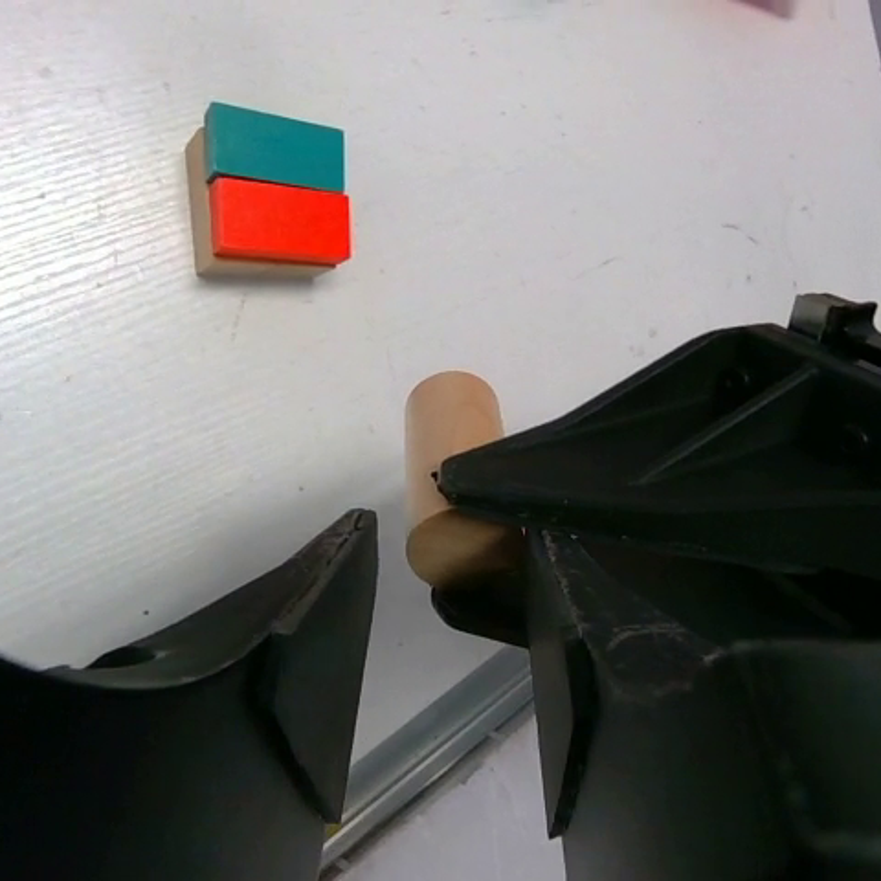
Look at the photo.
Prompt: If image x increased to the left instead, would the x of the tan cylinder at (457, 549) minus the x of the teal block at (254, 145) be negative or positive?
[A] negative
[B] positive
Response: A

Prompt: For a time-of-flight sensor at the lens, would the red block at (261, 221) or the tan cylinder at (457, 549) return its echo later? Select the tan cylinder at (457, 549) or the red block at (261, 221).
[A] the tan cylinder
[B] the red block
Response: B

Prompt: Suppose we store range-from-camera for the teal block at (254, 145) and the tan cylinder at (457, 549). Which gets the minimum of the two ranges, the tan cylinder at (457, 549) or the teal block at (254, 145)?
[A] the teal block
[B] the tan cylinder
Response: B

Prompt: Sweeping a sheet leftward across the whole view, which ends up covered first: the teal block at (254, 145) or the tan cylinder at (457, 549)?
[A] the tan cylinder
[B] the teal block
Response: A

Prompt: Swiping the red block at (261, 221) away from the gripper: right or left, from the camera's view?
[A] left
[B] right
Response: A

